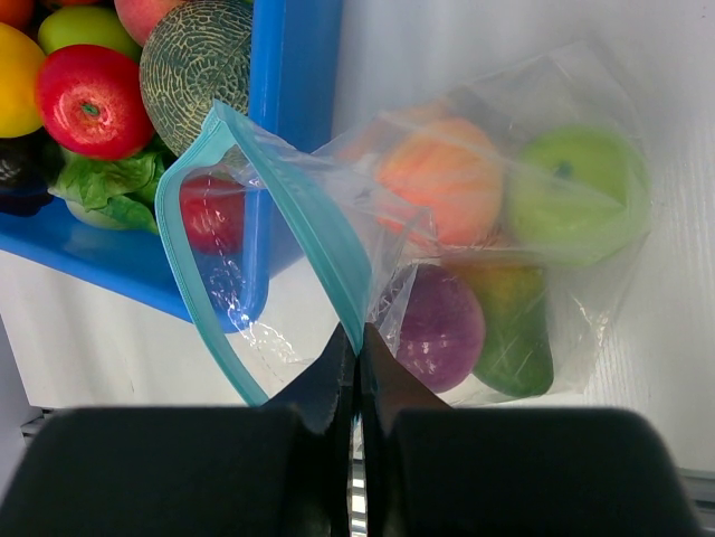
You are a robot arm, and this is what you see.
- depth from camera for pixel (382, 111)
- Pixel (382, 111) is at a depth of 33.8 cm.
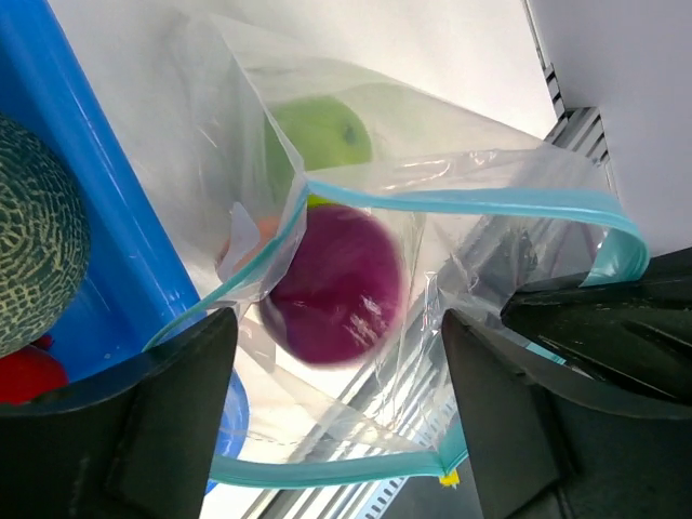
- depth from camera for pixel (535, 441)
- Pixel (535, 441) is at a depth of 7.6 cm.
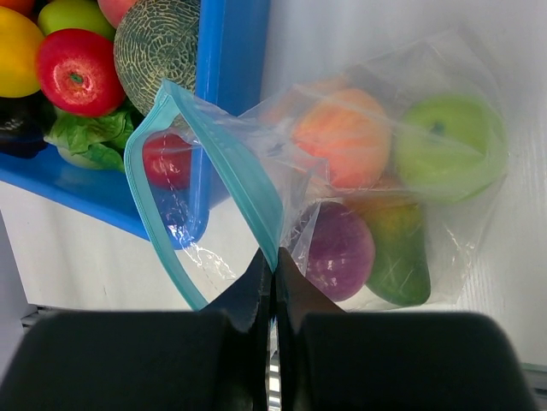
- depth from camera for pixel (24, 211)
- Pixel (24, 211) is at a depth of 63.6 cm.
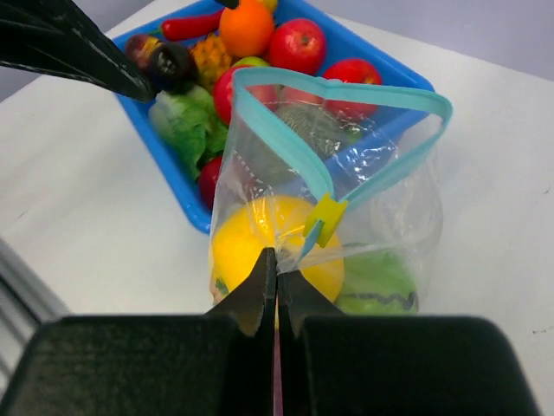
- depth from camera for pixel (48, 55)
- Pixel (48, 55) is at a depth of 14.6 cm.
